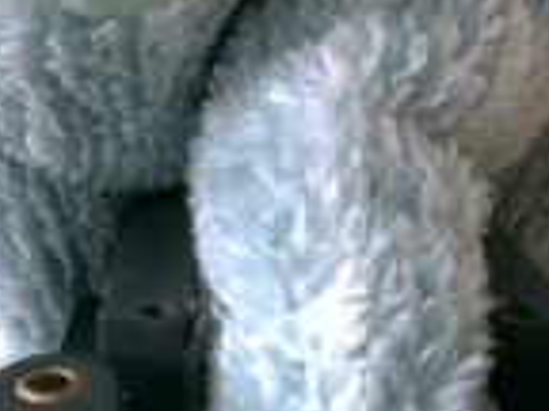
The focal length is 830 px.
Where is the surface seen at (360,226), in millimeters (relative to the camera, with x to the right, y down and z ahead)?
(7, 2, 69)

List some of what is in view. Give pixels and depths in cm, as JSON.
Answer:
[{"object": "towel", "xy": [337, 119], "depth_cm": 7.2}]

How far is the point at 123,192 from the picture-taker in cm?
8.5

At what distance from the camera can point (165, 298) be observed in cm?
7.6

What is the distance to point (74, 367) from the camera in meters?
0.073

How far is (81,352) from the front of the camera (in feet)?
0.272

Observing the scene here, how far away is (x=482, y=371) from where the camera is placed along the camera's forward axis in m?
0.069

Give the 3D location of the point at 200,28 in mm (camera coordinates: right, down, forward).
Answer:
(-7, -16, 74)

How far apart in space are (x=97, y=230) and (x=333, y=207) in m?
0.029

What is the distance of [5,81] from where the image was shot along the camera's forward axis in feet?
0.237

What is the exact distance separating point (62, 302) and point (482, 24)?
0.165 ft

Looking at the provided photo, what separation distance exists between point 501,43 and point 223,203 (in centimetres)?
2.9

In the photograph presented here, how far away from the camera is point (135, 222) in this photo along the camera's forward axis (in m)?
0.086

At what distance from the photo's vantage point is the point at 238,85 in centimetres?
7.8
